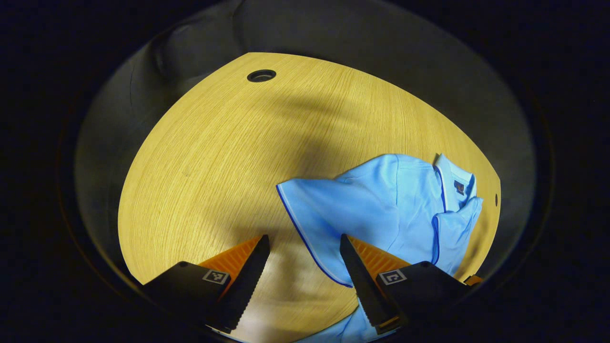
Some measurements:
Prompt: In the actual world, the spot at pixel (244, 284) is how far from the spot at pixel (372, 216)? Reply in plain English.
Response: approx 0.148 m

Prompt: How far off is the spot at pixel (210, 141) from the spot at pixel (274, 264)? Reply in plain English.
Response: Approximately 0.197 m.

Prompt: What's the z-distance of the spot at pixel (274, 264) from the camera? Reply in plain English.
Response: Maybe 0.137 m.

Prompt: I need to know which of the spot at pixel (197, 93) and the spot at pixel (322, 198) is farther from the camera. Reply in plain English.
Response: Probably the spot at pixel (197, 93).

Prompt: Distance of the spot at pixel (206, 229) from the lens? Reply in plain English.
Response: The depth is 0.143 m.

